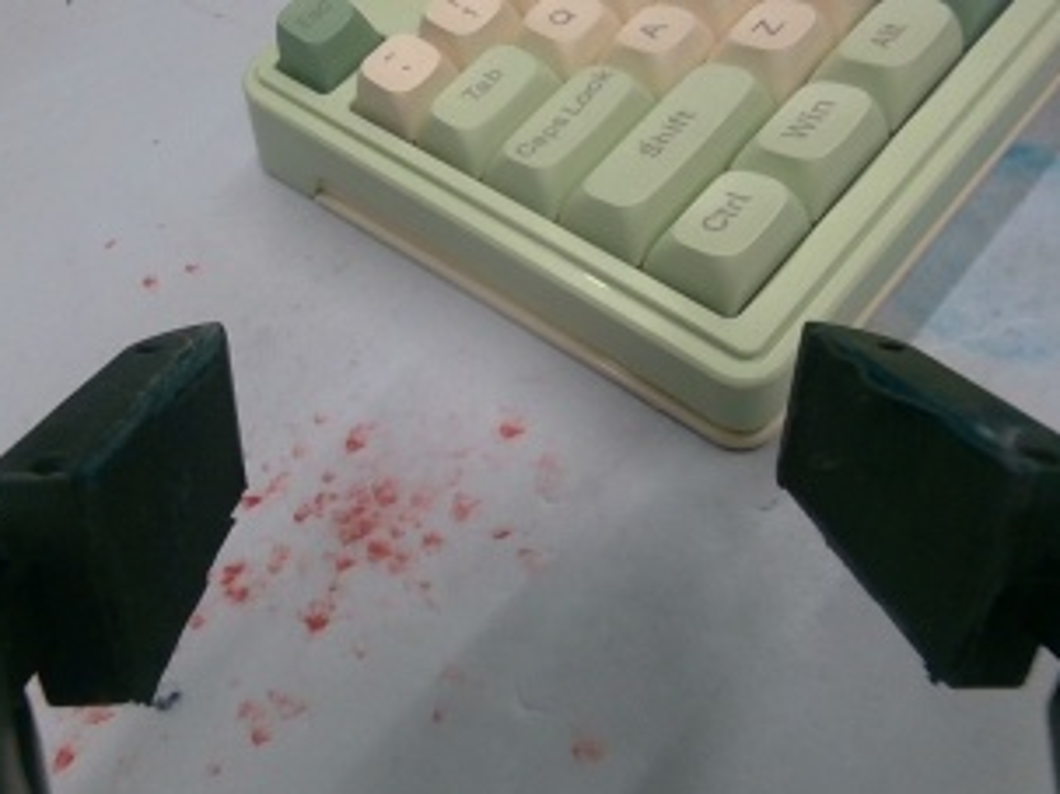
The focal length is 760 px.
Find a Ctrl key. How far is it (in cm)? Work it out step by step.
Position in the image: (736, 232)
Opposite edges: (685, 293), (778, 184)
Apparent size = sqrt((778 - 685)^2 + (293 - 184)^2) = 143 px
Actual size: about 2.2 cm
Depth = focal length * actual size / apparent size = 760 * 2.2 / 143 = 11.7 cm
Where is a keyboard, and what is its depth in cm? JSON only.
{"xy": [676, 169], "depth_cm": 12.7}
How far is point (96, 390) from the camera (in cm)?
8.5
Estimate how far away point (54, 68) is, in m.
0.263
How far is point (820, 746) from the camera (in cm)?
10.8
